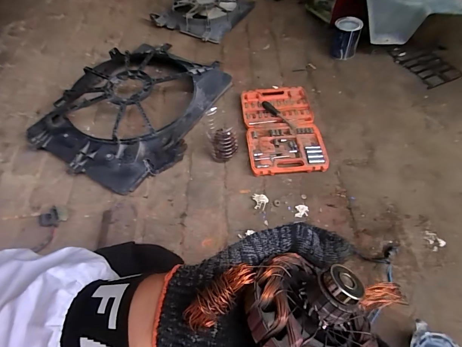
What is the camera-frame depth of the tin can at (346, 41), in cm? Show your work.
Edge pixels: (350, 16), (343, 59)
True size across the line of sight: about 18.1 cm
Size in the image = sqrt((350 - 343)^2 + (59 - 16)^2) = 44 px
Focal length: about 290 px
Distance = focal length * true size / size in the image = 290 * 18.1 / 44 = 119.3 cm
